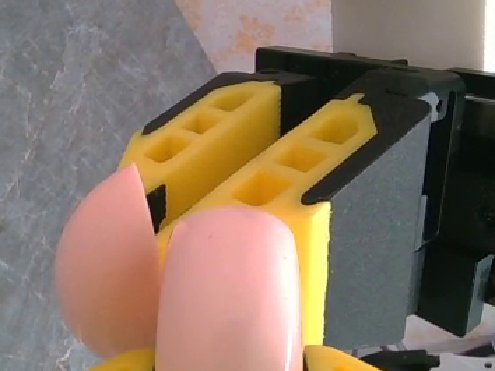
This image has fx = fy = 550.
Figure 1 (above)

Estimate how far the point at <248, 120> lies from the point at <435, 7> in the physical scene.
They're about 0.061m apart.
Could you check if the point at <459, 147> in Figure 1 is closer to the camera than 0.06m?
No.
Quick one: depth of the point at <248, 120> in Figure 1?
The point at <248, 120> in Figure 1 sits about 0.140m away.
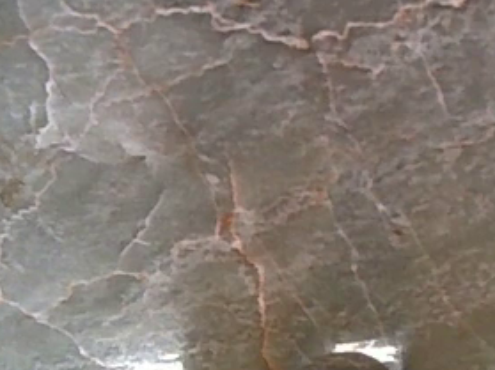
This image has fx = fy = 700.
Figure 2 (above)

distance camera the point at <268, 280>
Close to 0.088m.
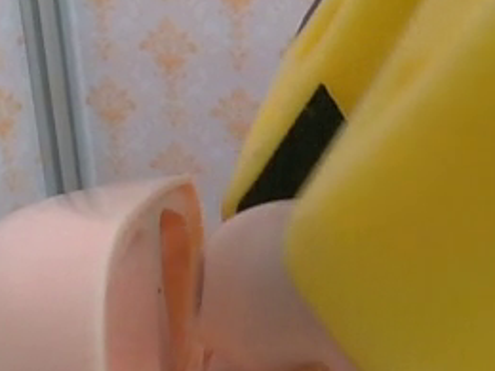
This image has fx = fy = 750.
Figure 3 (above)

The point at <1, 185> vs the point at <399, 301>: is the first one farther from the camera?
Yes.
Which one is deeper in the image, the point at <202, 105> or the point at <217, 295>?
The point at <202, 105>, I'd say.
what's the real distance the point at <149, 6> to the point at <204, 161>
Just about 0.157m.
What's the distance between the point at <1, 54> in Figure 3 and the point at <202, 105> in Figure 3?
Around 0.195m.
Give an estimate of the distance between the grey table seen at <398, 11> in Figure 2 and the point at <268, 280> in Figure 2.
Straight line: 0.037m.
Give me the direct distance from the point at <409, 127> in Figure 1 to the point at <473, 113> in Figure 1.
approx 0.035m
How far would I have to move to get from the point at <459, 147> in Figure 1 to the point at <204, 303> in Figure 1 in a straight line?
roughly 0.101m
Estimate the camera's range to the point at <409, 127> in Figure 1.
The depth is 0.116m.
